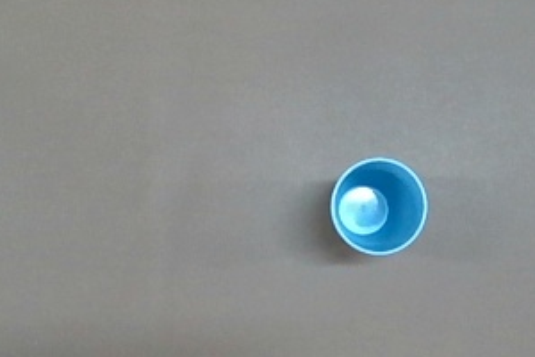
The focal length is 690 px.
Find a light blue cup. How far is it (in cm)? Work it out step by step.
Pixel: (377, 197)
Edges: (378, 157), (378, 254)
Apparent size = 254 - 157 = 97 px
Physical size ≈ 8.6 cm
Depth = focal length × physical size / apparent size = 690 × 8.6 / 97 = 61.2 cm
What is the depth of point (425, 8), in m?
0.649
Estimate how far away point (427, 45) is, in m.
0.652
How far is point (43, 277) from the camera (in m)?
0.672
